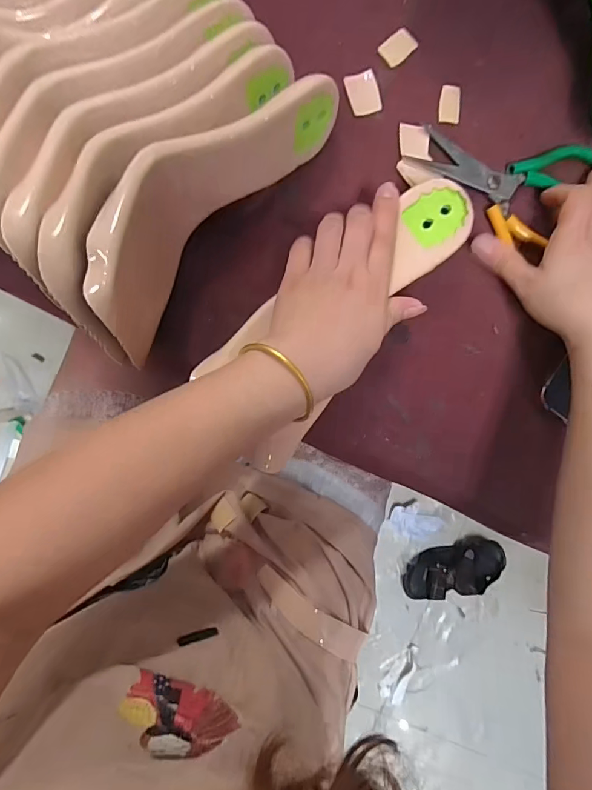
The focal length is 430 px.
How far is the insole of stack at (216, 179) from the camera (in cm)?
28.5
